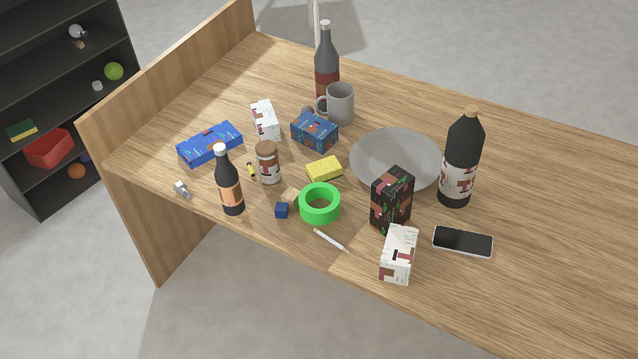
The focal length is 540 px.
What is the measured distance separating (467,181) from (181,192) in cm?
76.5

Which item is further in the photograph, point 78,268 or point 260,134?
point 78,268

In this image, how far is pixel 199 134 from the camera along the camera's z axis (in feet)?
5.364

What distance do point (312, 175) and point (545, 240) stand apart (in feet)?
2.052

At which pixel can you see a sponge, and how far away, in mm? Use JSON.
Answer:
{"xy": [324, 169], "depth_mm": 1512}

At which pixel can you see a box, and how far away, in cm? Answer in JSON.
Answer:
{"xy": [204, 142], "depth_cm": 161.1}

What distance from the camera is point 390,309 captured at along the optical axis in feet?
6.654

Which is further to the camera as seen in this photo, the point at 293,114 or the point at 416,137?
the point at 293,114

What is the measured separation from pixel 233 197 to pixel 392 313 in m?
0.907

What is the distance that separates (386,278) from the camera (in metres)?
1.292

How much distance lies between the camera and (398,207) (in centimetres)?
132.9

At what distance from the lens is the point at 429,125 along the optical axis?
1.671m

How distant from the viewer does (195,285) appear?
7.001ft

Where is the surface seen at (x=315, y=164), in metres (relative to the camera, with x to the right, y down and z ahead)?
(-0.011, -0.041, 1.526)

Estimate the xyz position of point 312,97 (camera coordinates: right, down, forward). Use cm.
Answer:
(-2.2, -26.9, 178.4)

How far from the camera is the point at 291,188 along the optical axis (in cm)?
146.3

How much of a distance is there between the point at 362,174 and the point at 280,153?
10.29 inches

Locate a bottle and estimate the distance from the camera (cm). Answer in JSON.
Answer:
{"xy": [325, 63], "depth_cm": 159.5}

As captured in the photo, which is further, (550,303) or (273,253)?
(273,253)

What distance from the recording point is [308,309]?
204.3cm
